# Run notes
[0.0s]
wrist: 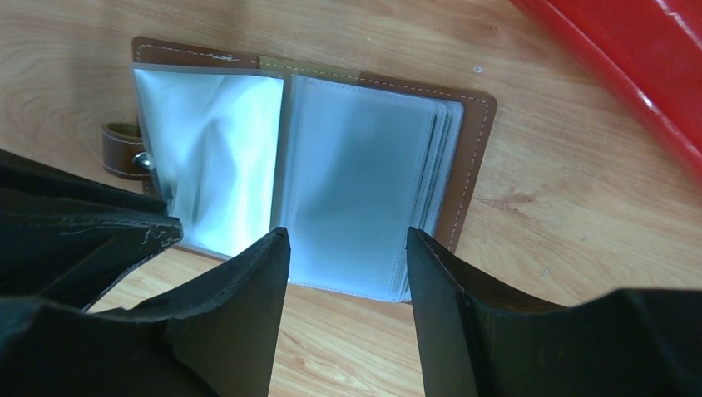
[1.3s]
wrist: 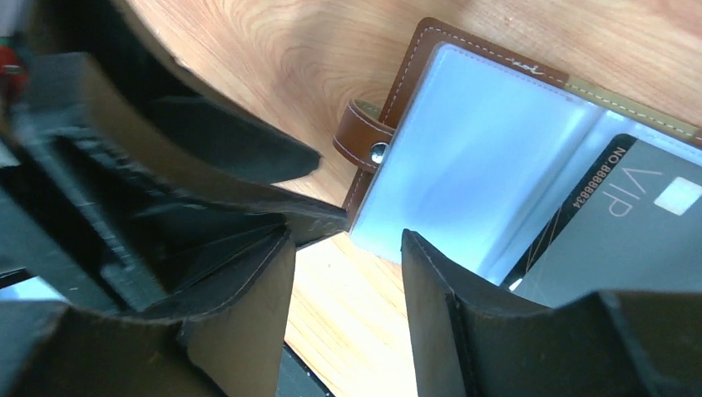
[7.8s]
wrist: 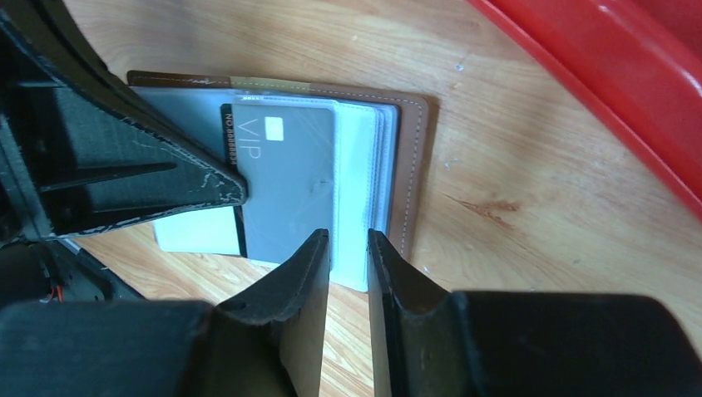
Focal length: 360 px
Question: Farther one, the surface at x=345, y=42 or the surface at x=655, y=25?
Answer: That's the surface at x=345, y=42.

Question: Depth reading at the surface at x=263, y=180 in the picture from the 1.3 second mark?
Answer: 6.9 in, roughly.

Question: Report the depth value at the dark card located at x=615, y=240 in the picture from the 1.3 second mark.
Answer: Depth: 5.0 in.

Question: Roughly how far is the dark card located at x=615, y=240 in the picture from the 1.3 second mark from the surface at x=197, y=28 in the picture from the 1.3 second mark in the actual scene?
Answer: Estimated: 9.5 in.

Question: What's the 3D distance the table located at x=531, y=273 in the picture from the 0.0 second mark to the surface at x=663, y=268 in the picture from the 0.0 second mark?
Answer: They're about 2.2 in apart.

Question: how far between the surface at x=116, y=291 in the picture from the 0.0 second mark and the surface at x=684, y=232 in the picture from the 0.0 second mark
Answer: I get 11.5 in.

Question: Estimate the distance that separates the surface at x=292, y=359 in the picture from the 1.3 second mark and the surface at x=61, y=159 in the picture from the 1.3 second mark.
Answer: Looks like 8.7 in.

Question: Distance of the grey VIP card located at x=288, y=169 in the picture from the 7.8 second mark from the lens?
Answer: I'd say 6.7 in.

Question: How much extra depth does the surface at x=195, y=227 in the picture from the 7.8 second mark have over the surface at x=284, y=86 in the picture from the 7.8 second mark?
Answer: The surface at x=195, y=227 in the picture from the 7.8 second mark is farther by 1.1 in.

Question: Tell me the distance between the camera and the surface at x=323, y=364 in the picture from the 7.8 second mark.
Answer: Roughly 8.8 in.

